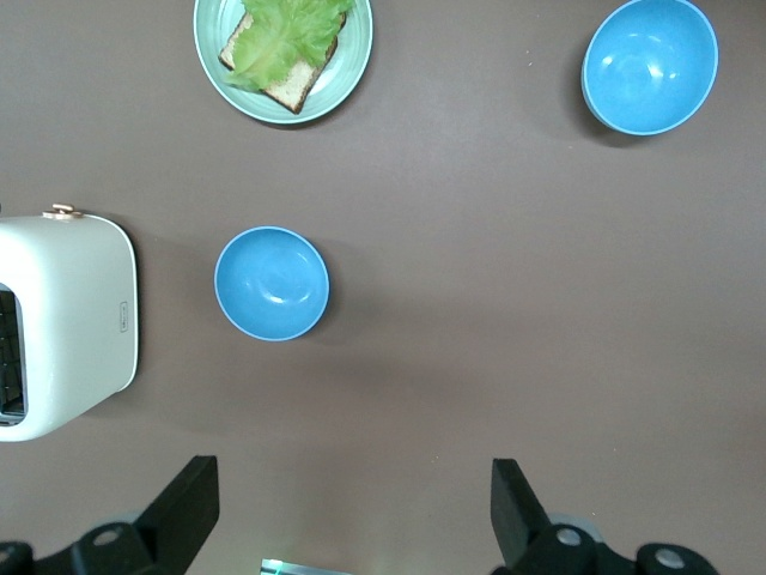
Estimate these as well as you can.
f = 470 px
How far apart are the jaw tips and the toaster at pixel [67, 260] in mm? Digits only. 449
